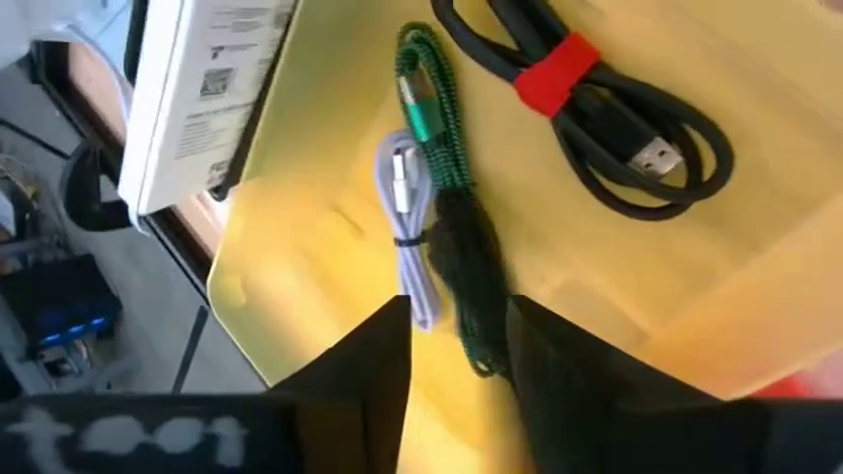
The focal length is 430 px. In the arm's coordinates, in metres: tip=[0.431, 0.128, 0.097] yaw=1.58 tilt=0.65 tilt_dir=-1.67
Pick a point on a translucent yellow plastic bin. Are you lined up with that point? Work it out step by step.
Translucent yellow plastic bin: at (706, 290)
Going straight down, the gripper lands at: (585, 236)
Gap right in the picture ~ 0.047 m
Gap up in the picture ~ -0.014 m
Picture right, in the arm's axes = (cos(yaw), sin(yaw)) = (cos(1.58), sin(1.58)) = (-0.009, 1.000)
Picture up, in the arm's axes = (-sin(yaw), cos(yaw)) = (-1.000, -0.009)
Move = gap right * picture right + gap up * picture up = 0.047 * (-0.009, 1.000) + (-0.014) * (-1.000, -0.009) = (0.014, 0.047) m
Goal = tip + move = (0.431, 0.128) + (0.014, 0.047) = (0.445, 0.175) m
Length of the move = sqrt(0.014**2 + 0.047**2) = 0.049 m
Lined up (within 0.02 m)? 0.049 >= 0.02, so no
